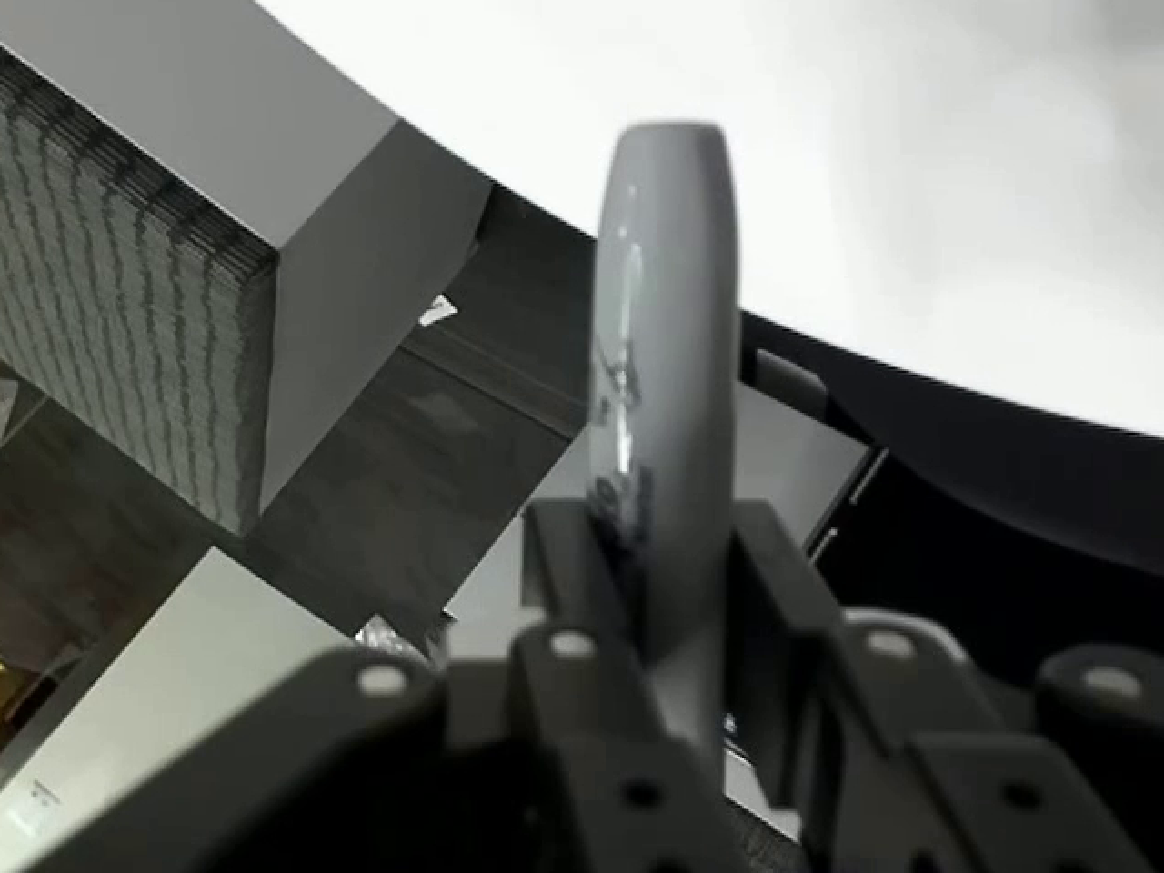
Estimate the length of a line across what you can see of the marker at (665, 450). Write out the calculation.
Real span: about 1.9 cm
Opposite edges: (587, 448), (735, 453)
Span in the image = sqrt((735 - 587)^2 + (453 - 448)^2) = 148 px
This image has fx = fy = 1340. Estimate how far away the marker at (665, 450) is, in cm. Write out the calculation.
Distance = focal length * real span / span in the image = 1340 * 1.9 / 148 = 17.2 cm
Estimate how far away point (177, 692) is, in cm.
409.7
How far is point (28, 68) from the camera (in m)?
1.112
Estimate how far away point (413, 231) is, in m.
1.443
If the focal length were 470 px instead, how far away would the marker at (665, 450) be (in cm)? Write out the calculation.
Distance = focal length * real span / span in the image = 470 * 1.9 / 148 = 6.0 cm
